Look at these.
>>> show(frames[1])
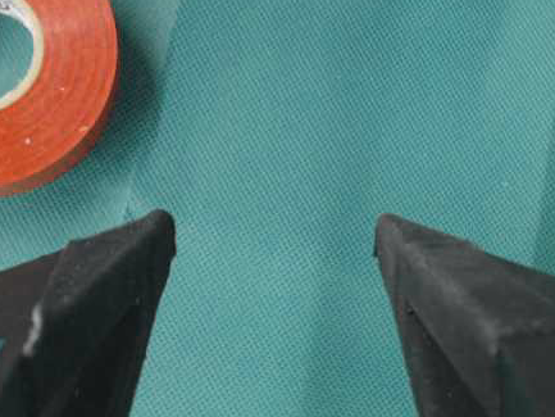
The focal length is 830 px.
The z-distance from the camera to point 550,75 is 25.5 centimeters.
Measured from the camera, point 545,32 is 25.7 centimeters away.
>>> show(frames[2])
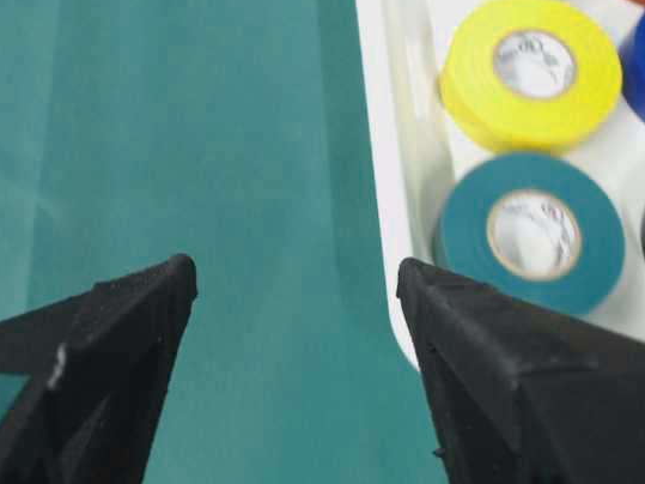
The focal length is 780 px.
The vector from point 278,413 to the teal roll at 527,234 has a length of 12.7 centimeters.
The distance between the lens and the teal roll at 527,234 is 32.4 centimeters.
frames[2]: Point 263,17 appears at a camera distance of 35.5 centimeters.
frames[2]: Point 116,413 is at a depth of 12.3 centimeters.
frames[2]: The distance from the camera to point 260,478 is 27.8 centimeters.
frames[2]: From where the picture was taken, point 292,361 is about 29.6 centimeters away.
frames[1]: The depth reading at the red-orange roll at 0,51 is 23.3 centimeters.
